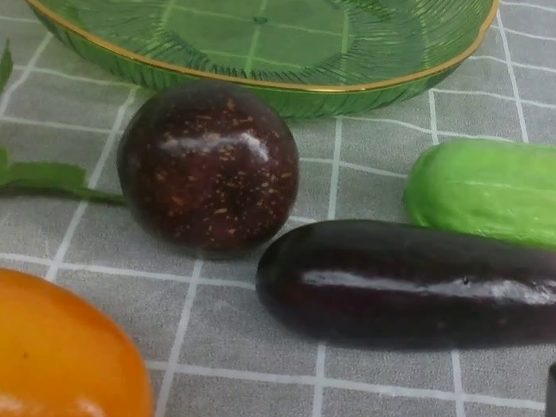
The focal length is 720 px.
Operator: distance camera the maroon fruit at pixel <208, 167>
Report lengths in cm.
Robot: The distance from the camera to the maroon fruit at pixel <208, 167> is 24.3 centimetres.
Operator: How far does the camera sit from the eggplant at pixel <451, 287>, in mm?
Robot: The eggplant at pixel <451, 287> has a depth from the camera of 235 millimetres.
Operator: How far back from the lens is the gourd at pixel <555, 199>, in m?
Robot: The z-distance from the camera to the gourd at pixel <555, 199> is 0.261 metres.
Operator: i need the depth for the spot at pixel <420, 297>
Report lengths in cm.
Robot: The distance from the camera to the spot at pixel <420, 297> is 23.3 centimetres.
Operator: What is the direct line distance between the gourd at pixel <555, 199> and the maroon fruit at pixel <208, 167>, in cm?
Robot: The gourd at pixel <555, 199> and the maroon fruit at pixel <208, 167> sit about 12.7 centimetres from each other.
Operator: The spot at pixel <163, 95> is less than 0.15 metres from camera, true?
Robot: no
